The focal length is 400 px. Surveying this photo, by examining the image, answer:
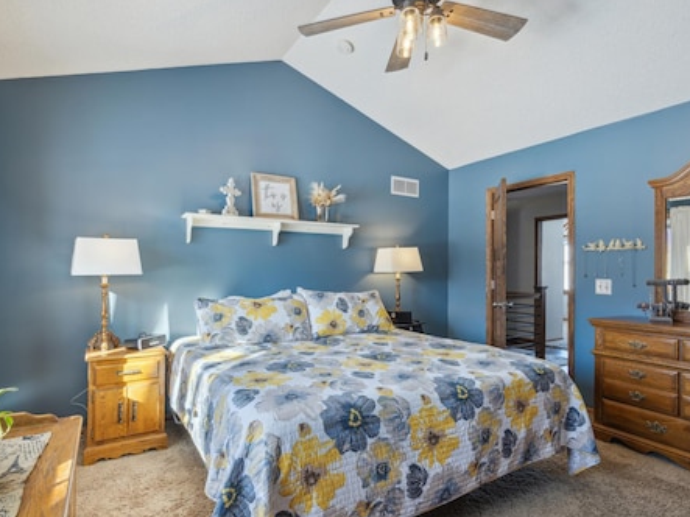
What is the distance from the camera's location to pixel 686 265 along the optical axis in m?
2.99

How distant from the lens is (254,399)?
157cm

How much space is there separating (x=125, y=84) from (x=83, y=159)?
2.18 feet

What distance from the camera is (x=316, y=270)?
3805 millimetres

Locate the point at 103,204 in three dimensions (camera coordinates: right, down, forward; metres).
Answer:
(-1.81, -0.39, 2.87)

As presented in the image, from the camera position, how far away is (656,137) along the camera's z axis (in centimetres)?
315

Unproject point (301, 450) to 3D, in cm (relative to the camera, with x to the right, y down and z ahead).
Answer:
(-16, 70, 140)

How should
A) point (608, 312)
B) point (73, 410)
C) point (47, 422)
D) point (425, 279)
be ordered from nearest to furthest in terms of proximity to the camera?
point (47, 422) < point (73, 410) < point (608, 312) < point (425, 279)

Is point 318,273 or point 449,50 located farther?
point 318,273

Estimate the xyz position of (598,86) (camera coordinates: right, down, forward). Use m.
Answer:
(1.80, -1.22, 3.07)

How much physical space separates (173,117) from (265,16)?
105 cm

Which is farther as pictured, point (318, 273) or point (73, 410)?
point (318, 273)

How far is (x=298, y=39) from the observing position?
3.30 meters

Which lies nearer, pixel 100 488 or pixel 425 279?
pixel 100 488

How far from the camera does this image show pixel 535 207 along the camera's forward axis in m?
6.40

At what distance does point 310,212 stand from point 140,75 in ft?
5.71

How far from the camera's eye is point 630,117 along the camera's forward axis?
10.7 ft

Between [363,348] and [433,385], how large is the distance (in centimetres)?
80

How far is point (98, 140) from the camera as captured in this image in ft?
9.45

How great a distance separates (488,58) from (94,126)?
115 inches

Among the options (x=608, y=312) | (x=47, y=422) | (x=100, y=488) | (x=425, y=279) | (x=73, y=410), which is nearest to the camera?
(x=47, y=422)

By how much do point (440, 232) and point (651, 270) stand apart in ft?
6.46

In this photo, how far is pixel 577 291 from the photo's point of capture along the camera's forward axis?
3554 mm
